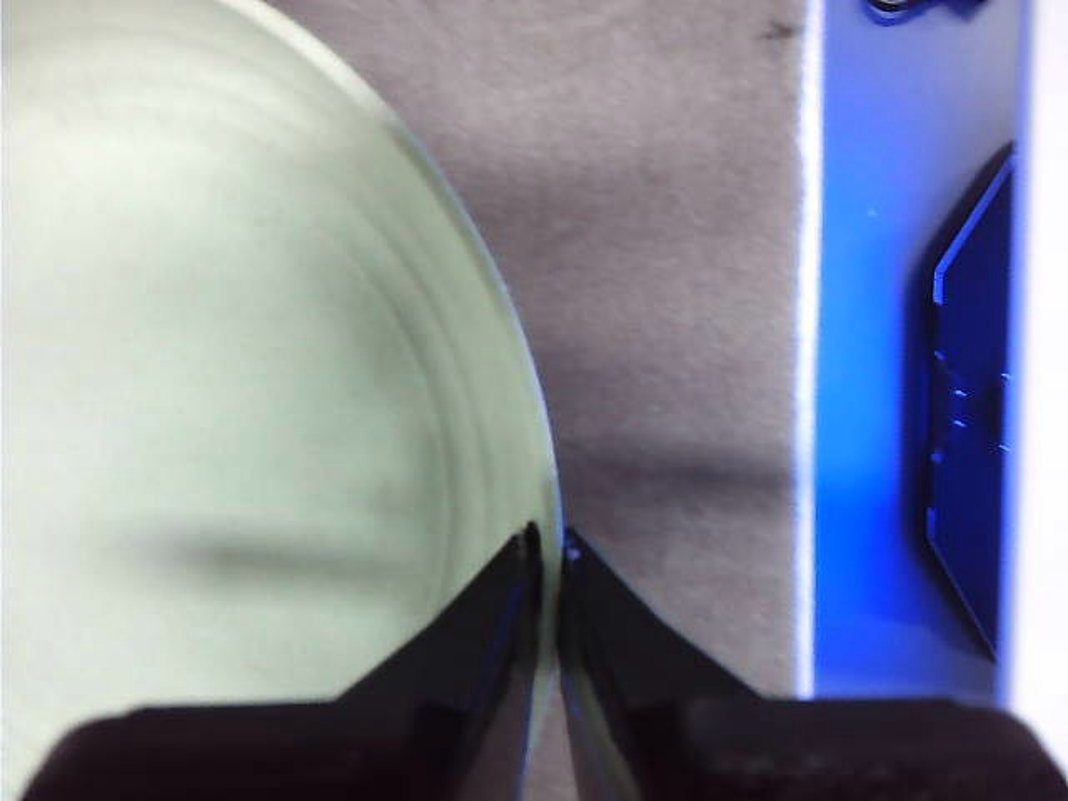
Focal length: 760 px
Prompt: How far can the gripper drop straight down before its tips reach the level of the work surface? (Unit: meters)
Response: About 0.101 metres.

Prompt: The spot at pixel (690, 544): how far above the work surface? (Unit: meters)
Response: About 0.000 metres.

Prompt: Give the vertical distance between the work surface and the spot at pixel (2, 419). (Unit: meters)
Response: About 0.114 metres.

